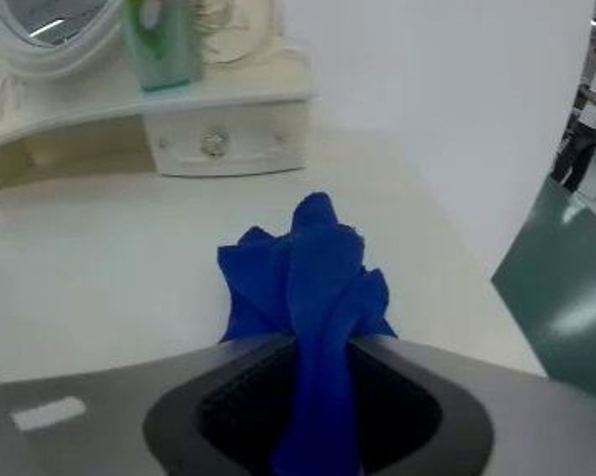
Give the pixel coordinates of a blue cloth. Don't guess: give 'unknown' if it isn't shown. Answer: (x=306, y=273)
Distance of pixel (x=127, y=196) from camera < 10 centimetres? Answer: no
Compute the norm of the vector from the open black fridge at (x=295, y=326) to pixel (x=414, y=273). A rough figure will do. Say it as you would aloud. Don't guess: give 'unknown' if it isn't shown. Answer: unknown
